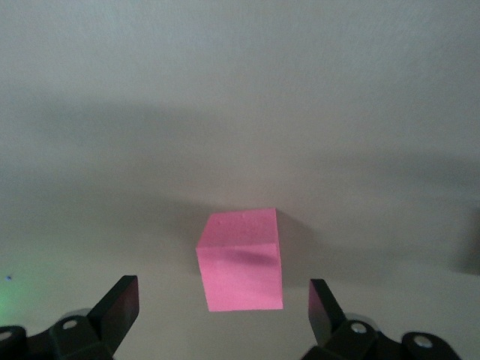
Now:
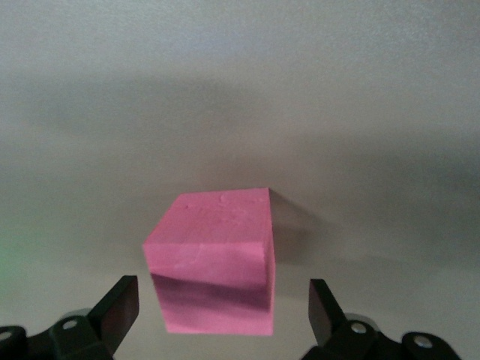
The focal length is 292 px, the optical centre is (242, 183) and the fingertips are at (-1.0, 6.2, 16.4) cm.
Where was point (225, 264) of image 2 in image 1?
[251, 259]
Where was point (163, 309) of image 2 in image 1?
[206, 293]
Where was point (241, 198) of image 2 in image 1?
[256, 215]
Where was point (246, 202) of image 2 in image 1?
[261, 218]
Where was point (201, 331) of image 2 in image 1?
[233, 308]
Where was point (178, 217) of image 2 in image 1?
[214, 229]
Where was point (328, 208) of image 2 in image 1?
[320, 222]
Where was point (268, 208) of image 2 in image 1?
[276, 222]
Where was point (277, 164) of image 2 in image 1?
[282, 191]
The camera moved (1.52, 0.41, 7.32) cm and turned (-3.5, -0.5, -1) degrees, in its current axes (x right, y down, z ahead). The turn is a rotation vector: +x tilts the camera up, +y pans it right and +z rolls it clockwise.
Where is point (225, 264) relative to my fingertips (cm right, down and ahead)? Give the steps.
Same point in image 1: (251, 259)
Lens distortion: small
Corrected for the turn = (251, 259) rotated by (3.5, 0.5, 1) degrees = (252, 240)
Shift in x = 252 − 225 = 27 px
Pixels from centre = 252 − 242 = 10 px
Depth = (focal length × move right − pixels from centre × move ahead) ÷ shift = (292 × 1.52 − 10 × 7.32) ÷ 27 = (443.84 − 73.2) ÷ 27 = 370.64 ÷ 27 = 13.7 cm
Right of the camera = (x − centre x) × depth ÷ focal length = (225 − 242) × 13.7 ÷ 292 = -0.8 cm
Down from the camera = (y − centre y) × depth ÷ focal length = (264 − 183) × 13.7 ÷ 292 = 3.8 cm
Offset = (right, down, depth) − fingertips = (-0.8, 3.8, 13.7) − (-1.0, 6.2, 16.4) = (0.2, -2.4, -2.7) cm
Between the fingers? no
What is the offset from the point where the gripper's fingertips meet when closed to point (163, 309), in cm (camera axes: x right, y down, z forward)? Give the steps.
Same point in image 1: (206, 293)
Lens distortion: small
Corrected for the turn = (206, 293) rotated by (3.5, 0.5, 1) degrees = (208, 272)
Shift in x = 208 − 163 = 45 px
Pixels from centre = 208 − 242 = -34 px
Depth = (focal length × move right − pixels from centre × move ahead) ÷ shift = (292 × 1.52 − (-34) × 7.32) ÷ 45 = (443.84 − (-248.88)) ÷ 45 = 692.72 ÷ 45 = 15.4 cm
Right of the camera = (x − centre x) × depth ÷ focal length = (163 − 242) × 15.4 ÷ 292 = -4.2 cm
Down from the camera = (y − centre y) × depth ÷ focal length = (309 − 183) × 15.4 ÷ 292 = 6.6 cm
Offset = (right, down, depth) − fingertips = (-4.2, 6.6, 15.4) − (-1.0, 6.2, 16.4) = (-3.2, 0.4, -1.0) cm
Between the fingers? maybe
